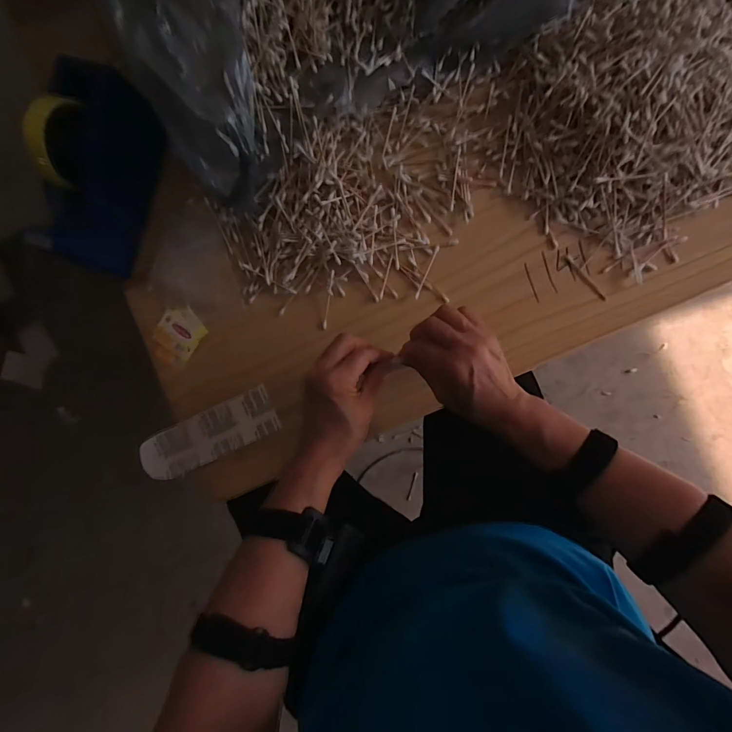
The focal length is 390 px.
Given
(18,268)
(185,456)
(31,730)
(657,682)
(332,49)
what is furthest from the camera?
(31,730)

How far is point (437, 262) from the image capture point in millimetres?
462

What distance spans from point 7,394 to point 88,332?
298 mm

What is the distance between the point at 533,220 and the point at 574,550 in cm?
36.0

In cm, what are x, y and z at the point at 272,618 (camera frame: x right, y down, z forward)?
(-6.8, 18.2, 28.1)

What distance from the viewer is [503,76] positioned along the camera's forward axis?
1.485 ft

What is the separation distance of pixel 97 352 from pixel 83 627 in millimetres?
828

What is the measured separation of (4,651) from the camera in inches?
40.37

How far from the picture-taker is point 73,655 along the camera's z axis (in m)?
1.140

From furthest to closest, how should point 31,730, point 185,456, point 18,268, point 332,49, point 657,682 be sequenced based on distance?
point 31,730 → point 18,268 → point 185,456 → point 332,49 → point 657,682

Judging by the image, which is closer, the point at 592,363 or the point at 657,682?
the point at 657,682

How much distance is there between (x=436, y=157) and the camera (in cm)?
46.1

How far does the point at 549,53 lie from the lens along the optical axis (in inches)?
16.98

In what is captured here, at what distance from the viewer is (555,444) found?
1.038 feet

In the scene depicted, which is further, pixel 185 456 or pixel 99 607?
pixel 99 607

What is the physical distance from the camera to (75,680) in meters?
1.151

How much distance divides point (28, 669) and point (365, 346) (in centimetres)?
144.4

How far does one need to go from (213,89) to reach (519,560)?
51.0 centimetres

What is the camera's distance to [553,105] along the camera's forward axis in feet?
1.404

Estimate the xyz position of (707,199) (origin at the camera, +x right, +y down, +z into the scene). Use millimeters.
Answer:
(379, -185, 432)

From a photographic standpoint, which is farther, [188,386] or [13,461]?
[13,461]

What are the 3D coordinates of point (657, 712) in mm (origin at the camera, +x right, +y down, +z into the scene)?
(140, 167, 187)

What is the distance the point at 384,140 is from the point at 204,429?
16.17 inches
